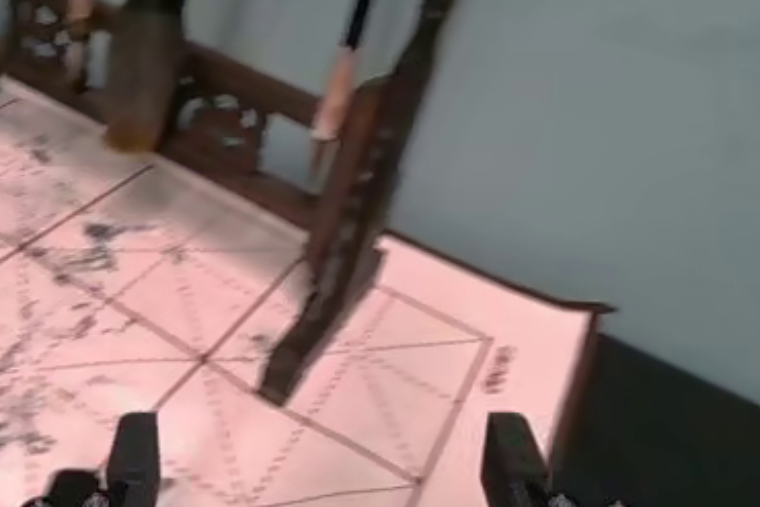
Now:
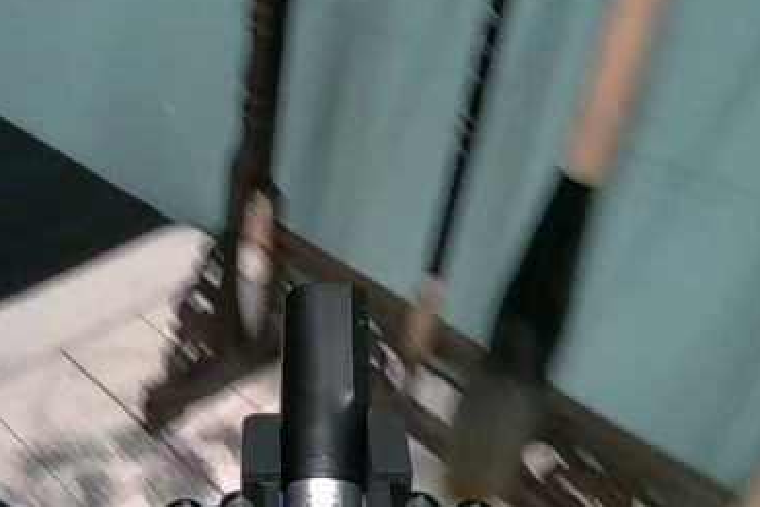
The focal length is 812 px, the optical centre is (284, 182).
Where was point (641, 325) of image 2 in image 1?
[296, 38]
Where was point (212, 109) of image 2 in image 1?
out of view
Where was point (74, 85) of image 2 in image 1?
out of view
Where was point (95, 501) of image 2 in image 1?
out of view
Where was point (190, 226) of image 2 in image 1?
out of view
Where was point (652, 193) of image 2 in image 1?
out of view
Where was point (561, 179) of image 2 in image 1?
out of view
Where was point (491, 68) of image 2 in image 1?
out of view
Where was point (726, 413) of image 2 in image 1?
hidden
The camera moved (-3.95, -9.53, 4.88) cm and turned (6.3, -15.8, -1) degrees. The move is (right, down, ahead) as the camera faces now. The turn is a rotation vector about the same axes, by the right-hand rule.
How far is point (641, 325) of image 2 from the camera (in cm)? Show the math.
Match in image 1: (296, 38)
Lens distortion: small
With the camera's turn undone = (296, 38) rotated by (-6.3, 15.8, 1) degrees = (527, 127)
Disparity in y = 127 - 325 = -198 px
Pixels from centre = 127 - 182 = -55 px
Depth = (focal length * move down - pixels from centre * move ahead) / disparity = (812 * (-9.53) - (-55) * 4.88) / (-198) = (-7738.36 - (-268.4)) / (-198) = -7469.96 / (-198) = 37.7 cm
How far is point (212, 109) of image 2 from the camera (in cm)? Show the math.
Match in image 1: out of view, so can't triangulate
Estimated depth: about 51.6 cm
